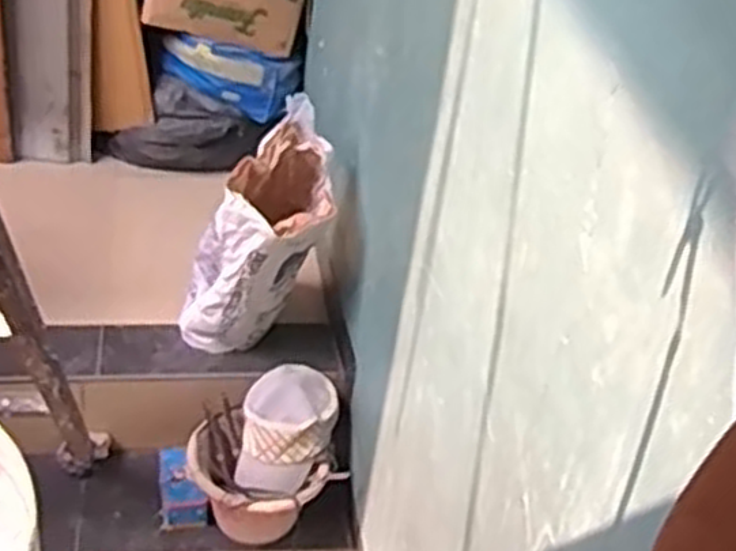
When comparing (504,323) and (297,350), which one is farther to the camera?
(297,350)

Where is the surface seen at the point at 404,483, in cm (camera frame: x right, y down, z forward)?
(5.4, 31.3, 147.5)

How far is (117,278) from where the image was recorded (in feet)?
8.49

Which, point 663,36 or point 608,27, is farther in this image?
point 608,27

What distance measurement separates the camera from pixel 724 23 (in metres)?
0.63

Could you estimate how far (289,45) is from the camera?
242.9cm

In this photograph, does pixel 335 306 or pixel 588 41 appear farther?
pixel 335 306

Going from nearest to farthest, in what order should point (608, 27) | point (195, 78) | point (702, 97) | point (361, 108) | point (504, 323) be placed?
point (702, 97) → point (608, 27) → point (504, 323) → point (361, 108) → point (195, 78)

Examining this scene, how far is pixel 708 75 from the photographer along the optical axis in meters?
0.65

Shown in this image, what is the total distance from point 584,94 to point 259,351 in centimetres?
128.8

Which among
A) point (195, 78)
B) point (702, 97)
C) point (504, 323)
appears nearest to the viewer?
point (702, 97)

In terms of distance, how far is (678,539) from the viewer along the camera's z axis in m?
0.33

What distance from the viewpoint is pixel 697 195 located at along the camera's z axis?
25.94 inches

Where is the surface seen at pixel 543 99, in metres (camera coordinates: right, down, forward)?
(0.165, -0.166, 0.926)

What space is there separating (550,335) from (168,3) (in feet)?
5.78

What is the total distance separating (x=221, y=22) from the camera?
240.5 cm

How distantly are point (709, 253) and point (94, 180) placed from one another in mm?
2153

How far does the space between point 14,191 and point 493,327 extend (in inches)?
72.00

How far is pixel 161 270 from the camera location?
257.7cm

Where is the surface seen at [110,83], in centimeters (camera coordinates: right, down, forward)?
(-66.2, -49.4, 247.4)

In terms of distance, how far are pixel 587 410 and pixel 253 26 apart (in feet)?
5.89

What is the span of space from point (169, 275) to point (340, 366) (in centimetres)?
77.1

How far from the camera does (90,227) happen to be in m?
2.59
